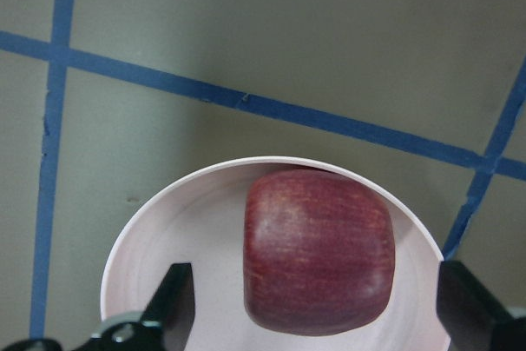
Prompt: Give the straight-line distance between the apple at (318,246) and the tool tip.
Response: About 1.1 cm straight-line.

